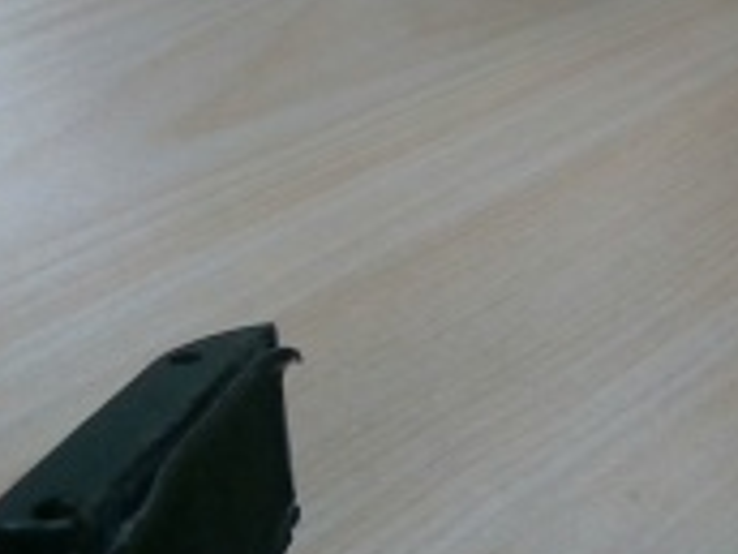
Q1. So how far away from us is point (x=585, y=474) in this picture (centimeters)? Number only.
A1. 13.4

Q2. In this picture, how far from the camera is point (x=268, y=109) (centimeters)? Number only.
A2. 19.9

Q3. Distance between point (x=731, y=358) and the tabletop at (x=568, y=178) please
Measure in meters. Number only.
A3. 0.050

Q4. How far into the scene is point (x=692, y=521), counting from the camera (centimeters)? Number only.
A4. 12.7

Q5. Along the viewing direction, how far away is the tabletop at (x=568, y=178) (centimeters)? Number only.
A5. 17.7

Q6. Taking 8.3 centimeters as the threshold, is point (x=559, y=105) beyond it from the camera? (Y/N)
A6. Y

